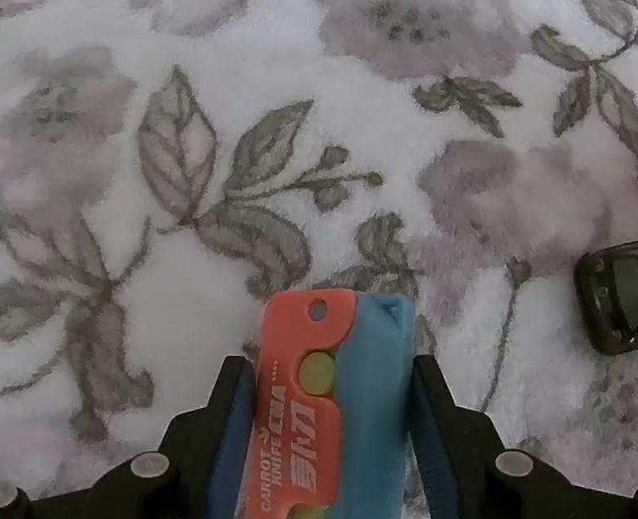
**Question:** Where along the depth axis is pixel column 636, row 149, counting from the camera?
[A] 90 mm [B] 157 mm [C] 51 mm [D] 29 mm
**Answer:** [B] 157 mm

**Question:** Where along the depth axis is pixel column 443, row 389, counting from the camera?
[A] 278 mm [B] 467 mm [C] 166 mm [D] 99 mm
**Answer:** [D] 99 mm

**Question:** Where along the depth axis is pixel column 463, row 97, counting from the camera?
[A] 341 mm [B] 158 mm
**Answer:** [B] 158 mm

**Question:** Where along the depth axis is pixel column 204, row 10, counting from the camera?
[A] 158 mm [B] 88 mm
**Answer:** [A] 158 mm

